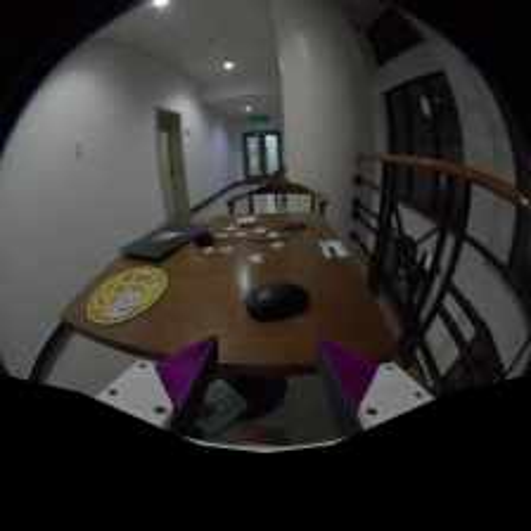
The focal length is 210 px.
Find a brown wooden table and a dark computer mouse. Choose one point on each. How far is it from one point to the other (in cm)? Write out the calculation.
Brown wooden table: at (214, 321), depth ≈ 32.2 cm
Dark computer mouse: at (278, 299), depth ≈ 32.1 cm
Difference across the image ≈ 11.0 cm
Depth difference = 32.2 - 32.1 = 0.1 cm
Straight-line distance = √(difference across the image² + depth difference²) = √(11.0² + 0.1²) = 11.0 cm
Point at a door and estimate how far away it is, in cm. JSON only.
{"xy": [259, 152], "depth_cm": 634.1}
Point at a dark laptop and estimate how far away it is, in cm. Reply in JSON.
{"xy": [162, 242], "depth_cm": 61.9}
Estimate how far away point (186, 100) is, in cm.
280.7
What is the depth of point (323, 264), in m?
0.469
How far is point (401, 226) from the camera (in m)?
0.894
